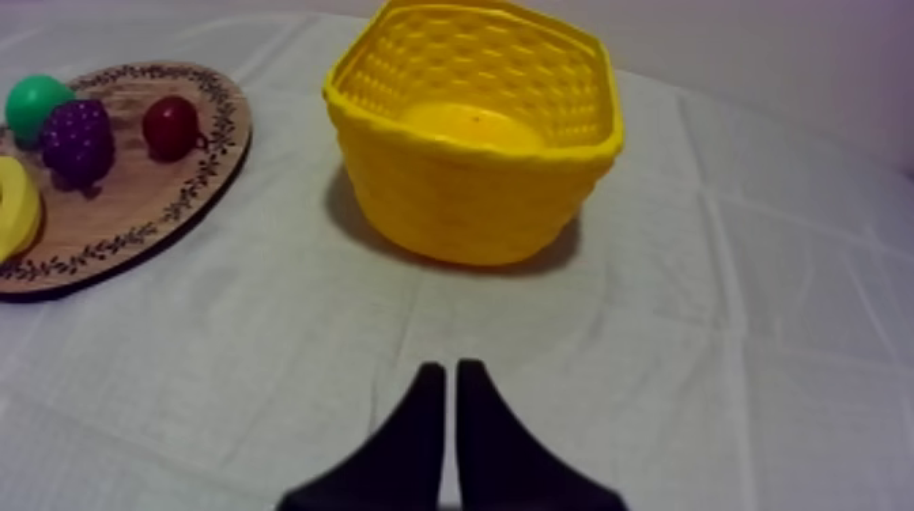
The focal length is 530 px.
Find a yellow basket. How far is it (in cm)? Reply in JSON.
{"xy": [471, 97], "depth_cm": 46.3}
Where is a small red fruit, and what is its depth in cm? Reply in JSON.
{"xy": [169, 120], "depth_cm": 35.2}
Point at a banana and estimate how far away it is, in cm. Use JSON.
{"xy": [21, 197], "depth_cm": 27.9}
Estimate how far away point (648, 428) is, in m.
0.284
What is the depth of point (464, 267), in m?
0.349
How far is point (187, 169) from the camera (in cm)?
36.0
